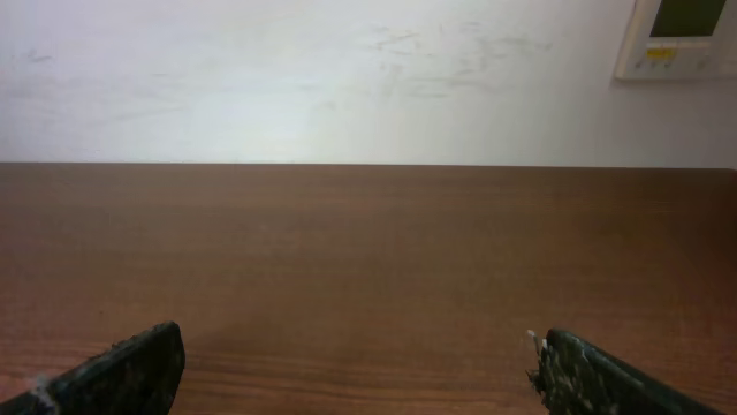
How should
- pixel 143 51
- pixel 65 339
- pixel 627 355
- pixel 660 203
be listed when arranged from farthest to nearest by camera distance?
pixel 143 51 → pixel 660 203 → pixel 65 339 → pixel 627 355

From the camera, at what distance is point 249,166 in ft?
2.06

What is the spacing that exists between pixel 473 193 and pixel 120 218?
1.578 feet

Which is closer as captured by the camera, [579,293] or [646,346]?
[646,346]

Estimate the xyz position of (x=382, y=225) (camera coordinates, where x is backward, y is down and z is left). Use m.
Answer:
(-0.464, 0.023, -0.022)

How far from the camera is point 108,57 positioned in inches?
22.32

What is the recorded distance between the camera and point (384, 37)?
53.7cm

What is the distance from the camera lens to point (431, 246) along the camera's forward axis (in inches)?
16.68

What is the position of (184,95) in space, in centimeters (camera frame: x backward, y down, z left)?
(-59.0, -17.7, 28.6)

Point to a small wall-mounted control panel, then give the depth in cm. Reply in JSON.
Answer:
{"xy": [681, 34], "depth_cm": 50.7}

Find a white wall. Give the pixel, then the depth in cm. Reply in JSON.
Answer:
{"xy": [344, 80], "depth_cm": 56.8}

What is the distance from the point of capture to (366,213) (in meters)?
0.49

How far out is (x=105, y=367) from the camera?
2.67 inches

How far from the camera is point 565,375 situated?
84 mm

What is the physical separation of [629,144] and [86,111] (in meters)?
0.89

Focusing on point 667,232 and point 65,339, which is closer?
point 65,339

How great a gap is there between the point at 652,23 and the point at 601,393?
24.47 inches

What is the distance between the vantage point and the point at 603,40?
525 millimetres

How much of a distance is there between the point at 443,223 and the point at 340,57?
290 mm
